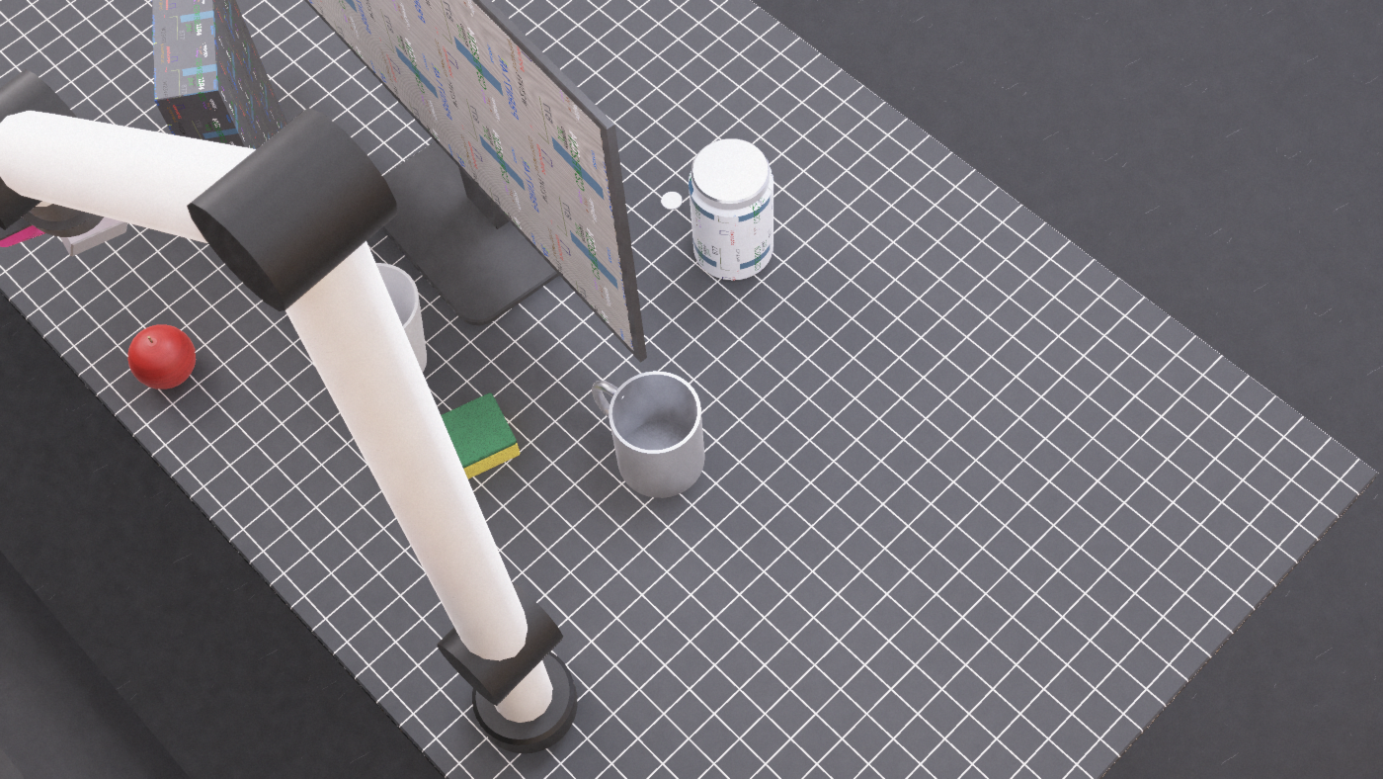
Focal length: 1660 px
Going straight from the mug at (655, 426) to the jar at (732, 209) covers twenty-two centimetres.
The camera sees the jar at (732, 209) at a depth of one hundred fifty-nine centimetres.
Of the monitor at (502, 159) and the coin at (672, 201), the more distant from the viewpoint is the coin.
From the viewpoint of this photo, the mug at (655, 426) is one hundred sixty-two centimetres away.
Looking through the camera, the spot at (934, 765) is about one hundred forty-six centimetres away.
